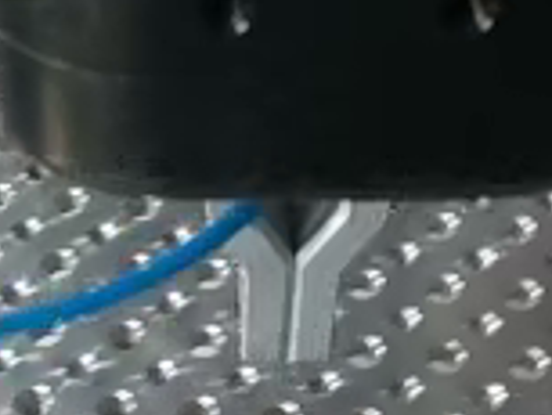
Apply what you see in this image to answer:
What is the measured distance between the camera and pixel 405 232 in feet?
0.969

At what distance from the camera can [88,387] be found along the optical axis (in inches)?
10.33

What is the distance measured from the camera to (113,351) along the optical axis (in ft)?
0.881

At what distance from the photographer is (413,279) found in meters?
0.286

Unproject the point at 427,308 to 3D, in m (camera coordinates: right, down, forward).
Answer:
(0.038, 0.026, 0.281)

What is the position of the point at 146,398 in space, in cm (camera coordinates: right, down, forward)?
(-3.1, 4.6, 26.1)

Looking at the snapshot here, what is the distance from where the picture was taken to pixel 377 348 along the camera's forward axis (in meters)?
0.274

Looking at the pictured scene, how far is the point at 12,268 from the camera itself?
0.921 ft

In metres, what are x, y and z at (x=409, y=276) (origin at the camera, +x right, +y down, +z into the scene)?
(0.035, 0.018, 0.287)

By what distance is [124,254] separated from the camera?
0.936 ft

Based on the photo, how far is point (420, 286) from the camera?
285 mm

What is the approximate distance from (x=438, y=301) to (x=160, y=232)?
7.4 centimetres

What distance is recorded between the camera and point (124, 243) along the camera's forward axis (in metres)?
0.287
